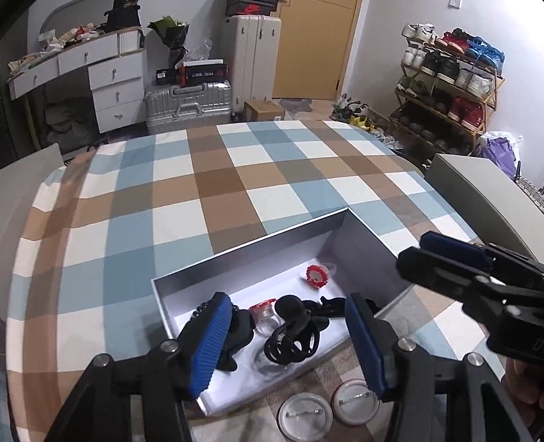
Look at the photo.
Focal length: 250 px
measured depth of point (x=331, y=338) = 0.192 m
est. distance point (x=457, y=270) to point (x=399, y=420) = 0.087 m
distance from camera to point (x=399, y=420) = 0.038 m
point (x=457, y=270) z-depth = 0.095 m
